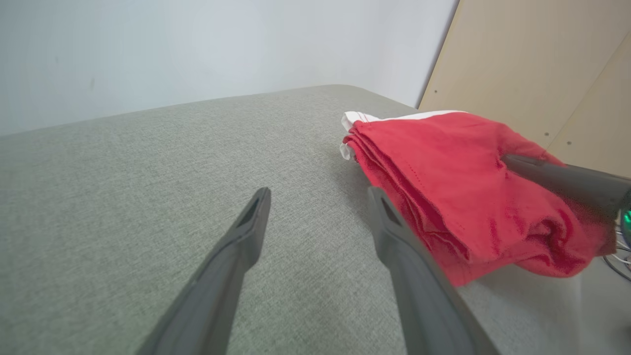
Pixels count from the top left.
Prompt: Quick one: depth of the light wood panel at (532, 59)? Round it. Answer in a sentence.
Response: It's roughly 74 cm from the lens.

Prompt: For this image, determine the depth of the spot at pixel (321, 253). Round it. Tell me briefly.
Response: Approximately 15 cm.

Prompt: How far is the spot at pixel (207, 301) from me, looking through this camera? Round it. Answer in a sentence.
Response: It's 6 cm away.

Prompt: What's the distance to the spot at pixel (251, 224) from the camera position? Round it. Answer in a sentence.
Response: The depth is 8 cm.

